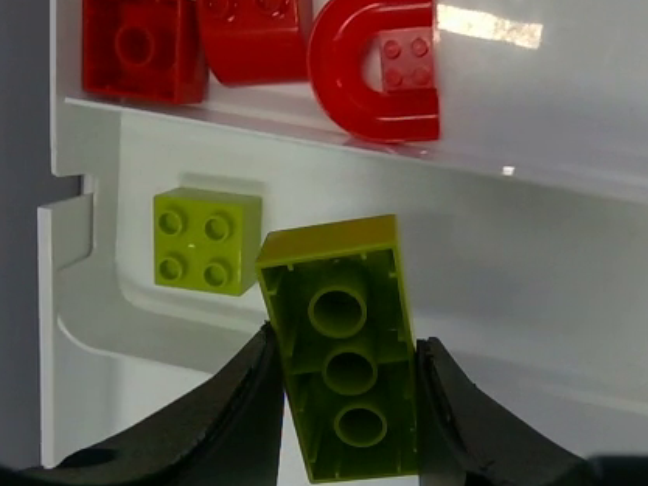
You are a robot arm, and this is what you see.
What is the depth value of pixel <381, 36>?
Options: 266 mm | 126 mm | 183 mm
183 mm
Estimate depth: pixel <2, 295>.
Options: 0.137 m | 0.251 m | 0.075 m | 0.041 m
0.251 m
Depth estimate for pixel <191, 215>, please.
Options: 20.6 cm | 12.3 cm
20.6 cm
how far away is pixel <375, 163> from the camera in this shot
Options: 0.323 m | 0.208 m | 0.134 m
0.208 m
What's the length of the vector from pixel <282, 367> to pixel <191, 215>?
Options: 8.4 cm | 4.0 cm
8.4 cm
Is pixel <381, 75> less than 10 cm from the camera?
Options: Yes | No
No
